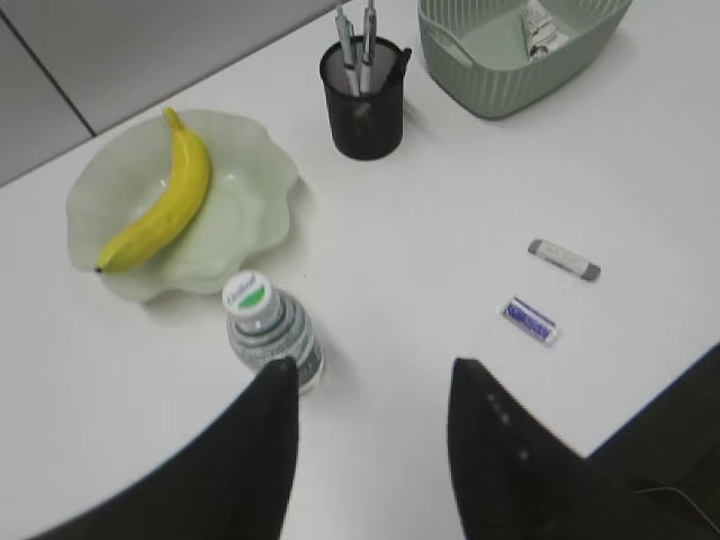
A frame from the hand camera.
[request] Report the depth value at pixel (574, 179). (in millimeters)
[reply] 562 mm or so.
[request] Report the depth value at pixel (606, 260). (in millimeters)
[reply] 522 mm or so.
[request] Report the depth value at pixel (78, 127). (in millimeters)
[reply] 610 mm or so.
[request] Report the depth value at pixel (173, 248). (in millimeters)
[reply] 548 mm or so.
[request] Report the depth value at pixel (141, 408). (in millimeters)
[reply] 483 mm or so.
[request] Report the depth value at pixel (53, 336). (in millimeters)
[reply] 518 mm or so.
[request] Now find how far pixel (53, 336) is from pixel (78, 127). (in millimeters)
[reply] The distance is about 234 mm.
